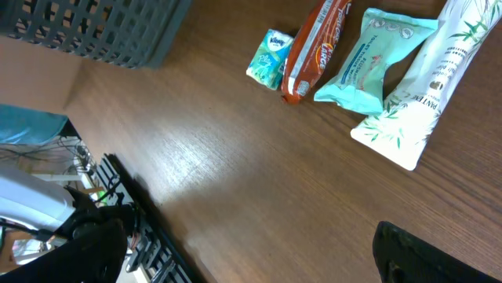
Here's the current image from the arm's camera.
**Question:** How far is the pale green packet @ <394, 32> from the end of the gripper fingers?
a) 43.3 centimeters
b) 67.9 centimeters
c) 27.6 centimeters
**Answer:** c)

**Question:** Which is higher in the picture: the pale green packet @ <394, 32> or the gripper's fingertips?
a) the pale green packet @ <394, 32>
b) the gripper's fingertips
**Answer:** a)

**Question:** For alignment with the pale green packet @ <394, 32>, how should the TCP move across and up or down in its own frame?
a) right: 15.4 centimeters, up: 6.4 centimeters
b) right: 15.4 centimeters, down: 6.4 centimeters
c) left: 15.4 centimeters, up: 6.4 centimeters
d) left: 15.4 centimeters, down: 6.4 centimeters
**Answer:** a)

